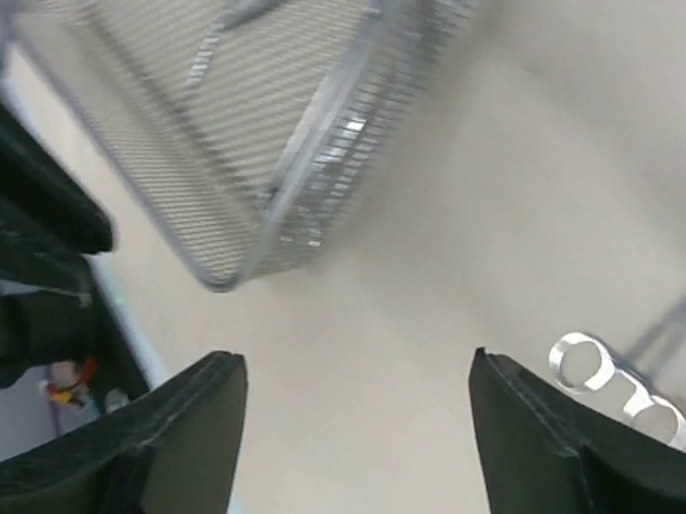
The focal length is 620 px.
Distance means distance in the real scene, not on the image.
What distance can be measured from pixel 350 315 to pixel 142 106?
241 millimetres

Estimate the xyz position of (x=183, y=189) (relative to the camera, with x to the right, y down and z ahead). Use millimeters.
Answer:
(-109, -46, 424)

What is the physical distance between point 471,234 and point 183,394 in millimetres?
224

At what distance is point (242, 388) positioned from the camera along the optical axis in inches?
5.79

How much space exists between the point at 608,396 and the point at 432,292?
0.10 m

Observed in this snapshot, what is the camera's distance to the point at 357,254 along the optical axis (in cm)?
35.3

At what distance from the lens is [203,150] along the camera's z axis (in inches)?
16.91

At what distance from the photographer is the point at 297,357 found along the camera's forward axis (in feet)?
1.26

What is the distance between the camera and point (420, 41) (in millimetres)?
295

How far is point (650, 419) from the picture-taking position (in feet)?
0.85

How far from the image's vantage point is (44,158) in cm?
13.5

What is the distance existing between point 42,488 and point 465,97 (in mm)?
281

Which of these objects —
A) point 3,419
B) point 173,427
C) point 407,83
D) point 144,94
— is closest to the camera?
point 173,427

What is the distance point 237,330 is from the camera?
16.50 inches

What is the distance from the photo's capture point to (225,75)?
1.353 feet

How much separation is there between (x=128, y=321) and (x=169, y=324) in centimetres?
5.6

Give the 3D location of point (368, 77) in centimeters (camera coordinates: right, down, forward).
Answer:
(1.2, -8.1, 28.0)

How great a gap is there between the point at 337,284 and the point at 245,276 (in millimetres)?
62

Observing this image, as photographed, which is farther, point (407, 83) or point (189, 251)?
point (189, 251)

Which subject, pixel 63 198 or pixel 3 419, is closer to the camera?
pixel 63 198

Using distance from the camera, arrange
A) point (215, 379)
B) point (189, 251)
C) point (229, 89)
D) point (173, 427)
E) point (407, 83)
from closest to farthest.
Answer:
point (173, 427) < point (215, 379) < point (407, 83) < point (189, 251) < point (229, 89)

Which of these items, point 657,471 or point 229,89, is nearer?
point 657,471

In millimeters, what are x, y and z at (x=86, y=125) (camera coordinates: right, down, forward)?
(-170, -87, 414)
